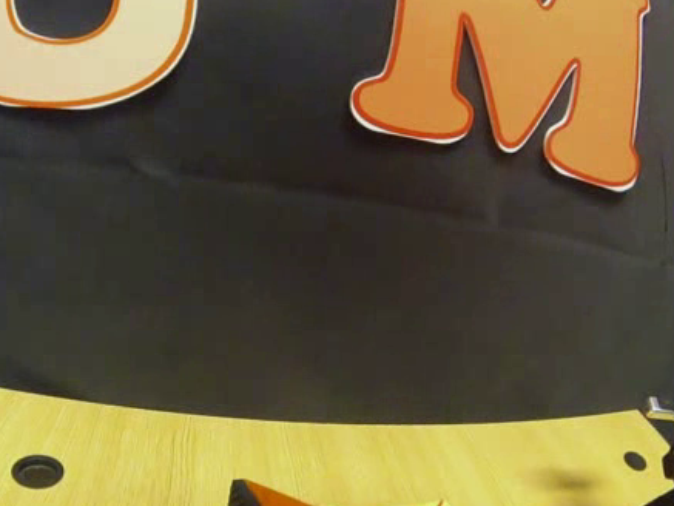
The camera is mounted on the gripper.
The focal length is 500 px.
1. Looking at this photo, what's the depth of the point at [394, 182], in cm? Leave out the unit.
48.6
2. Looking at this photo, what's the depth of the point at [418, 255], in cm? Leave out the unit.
53.8
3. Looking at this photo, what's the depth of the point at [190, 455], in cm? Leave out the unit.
50.3
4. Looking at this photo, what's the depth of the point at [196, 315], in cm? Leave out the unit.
51.4
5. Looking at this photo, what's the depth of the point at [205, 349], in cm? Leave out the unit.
53.6
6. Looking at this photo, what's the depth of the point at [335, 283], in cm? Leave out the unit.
52.9
